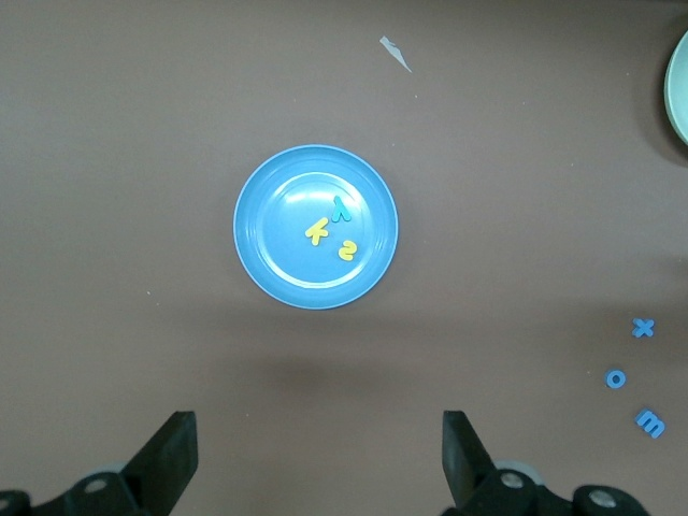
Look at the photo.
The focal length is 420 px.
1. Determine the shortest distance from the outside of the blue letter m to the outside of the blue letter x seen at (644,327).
10.0 cm
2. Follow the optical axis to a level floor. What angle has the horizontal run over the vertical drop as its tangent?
4°
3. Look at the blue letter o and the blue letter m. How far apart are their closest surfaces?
4.6 cm
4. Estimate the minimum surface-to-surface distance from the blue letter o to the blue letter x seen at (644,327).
5.0 cm
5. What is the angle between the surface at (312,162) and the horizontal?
19°
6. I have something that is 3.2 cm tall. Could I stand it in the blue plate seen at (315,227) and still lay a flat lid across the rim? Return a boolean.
false
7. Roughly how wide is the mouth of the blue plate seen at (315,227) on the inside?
18.7 cm
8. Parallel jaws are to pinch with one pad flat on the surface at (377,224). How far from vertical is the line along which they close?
14°
